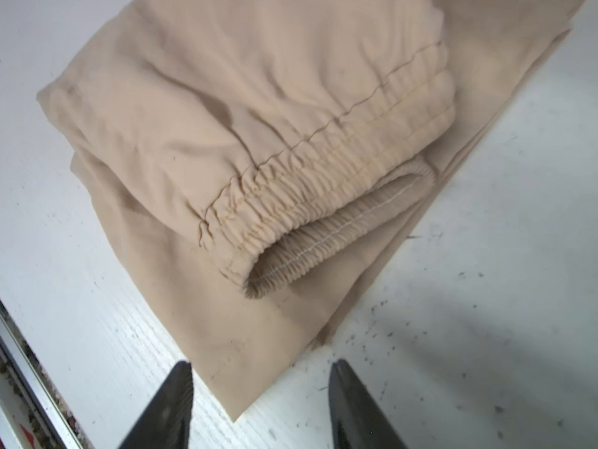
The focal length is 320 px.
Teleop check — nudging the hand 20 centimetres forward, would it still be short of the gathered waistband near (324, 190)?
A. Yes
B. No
B
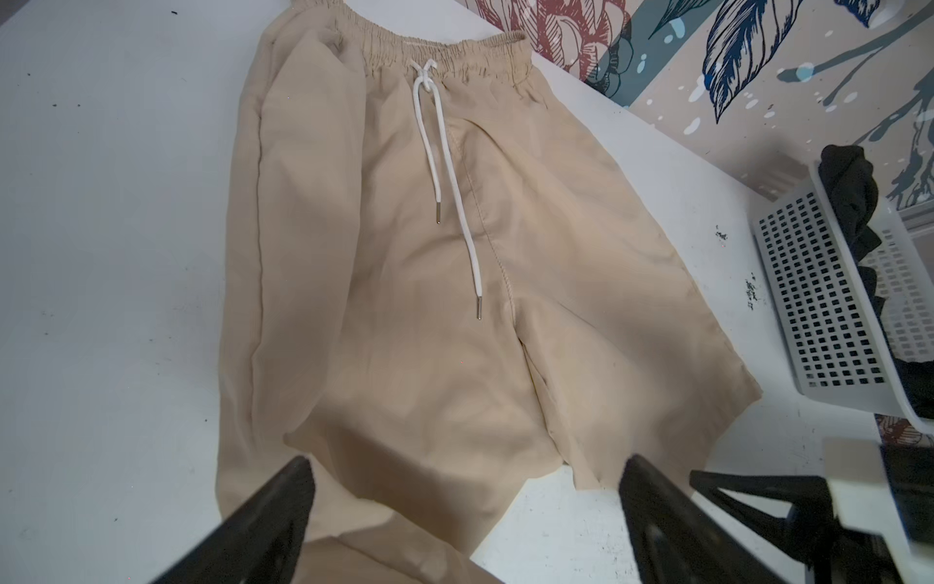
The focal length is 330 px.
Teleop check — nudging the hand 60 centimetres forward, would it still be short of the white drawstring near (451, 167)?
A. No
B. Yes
A
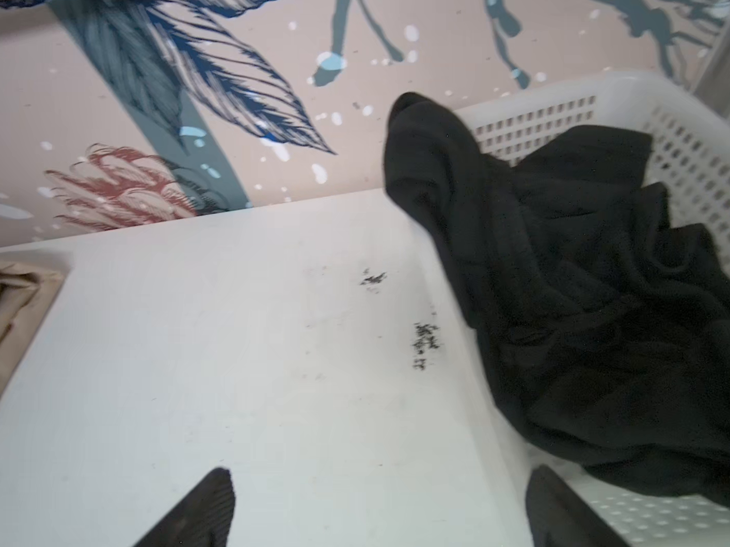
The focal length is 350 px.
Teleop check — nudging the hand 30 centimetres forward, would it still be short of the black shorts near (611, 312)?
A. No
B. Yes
A
